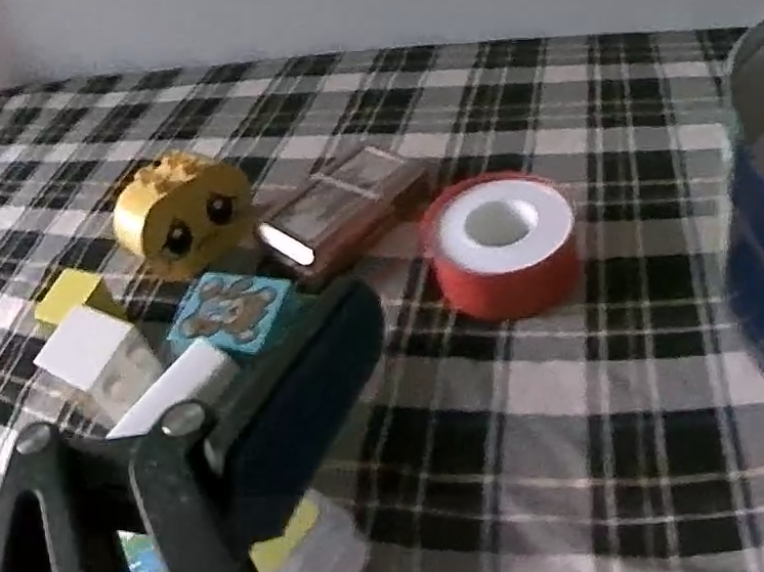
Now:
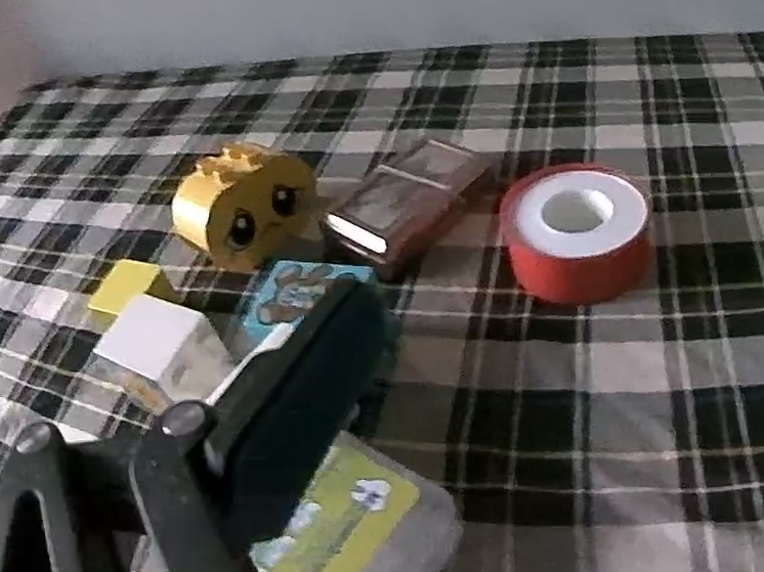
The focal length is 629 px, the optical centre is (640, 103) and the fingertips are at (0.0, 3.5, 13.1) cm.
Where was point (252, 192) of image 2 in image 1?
[187, 202]
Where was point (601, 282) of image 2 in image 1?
[522, 298]
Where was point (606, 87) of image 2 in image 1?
[553, 89]
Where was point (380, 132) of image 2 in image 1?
[324, 137]
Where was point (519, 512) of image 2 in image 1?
[426, 535]
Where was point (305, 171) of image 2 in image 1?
[243, 179]
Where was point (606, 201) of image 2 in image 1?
[532, 211]
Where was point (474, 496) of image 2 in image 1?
[384, 517]
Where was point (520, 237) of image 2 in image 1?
[442, 250]
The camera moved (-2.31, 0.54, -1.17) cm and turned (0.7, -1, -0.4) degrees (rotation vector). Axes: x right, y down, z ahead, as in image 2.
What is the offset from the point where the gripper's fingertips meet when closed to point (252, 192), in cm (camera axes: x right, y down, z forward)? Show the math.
Same point in image 1: (187, 202)
Lens distortion: too large to triangulate
Estimated depth: about 21.9 cm
Right of the camera: about -15.8 cm
Down from the camera: about 3.6 cm
From the fingertips = (right, down, depth) - fingertips = (-15.8, 3.6, 21.9) - (0.0, 3.5, 13.1) = (-15.8, 0.1, 8.8) cm
Would closing now pinch that exact spot? no
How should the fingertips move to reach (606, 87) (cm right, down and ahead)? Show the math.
Same point in image 1: (553, 89)
Lens distortion: small
Corrected for the turn = (553, 89) rotated by (-0.7, 1, 0.4) degrees = (564, 96)
Disparity in x = 564 - 606 = -42 px
Pixels from centre = 564 - 640 = -76 px
Depth = (focal length * move right - pixels from centre * move ahead) / disparity = (629 * (-2.31) - (-76) * (-1.17)) / (-42) = (-1452.99 - 88.92) / (-42) = -1541.91 / (-42) = 36.7 cm
Right of the camera = (x - centre x) * depth / focal length = (606 - 640) * 36.7 / 629 = -2.0 cm
Down from the camera = (y - centre y) * depth / focal length = (87 - 103) * 36.7 / 629 = -0.9 cm
From the fingertips = (right, down, depth) - fingertips = (-2.0, -0.9, 36.7) - (0.0, 3.5, 13.1) = (-2.0, -4.4, 23.6) cm
Would closing now pinch that exact spot? no
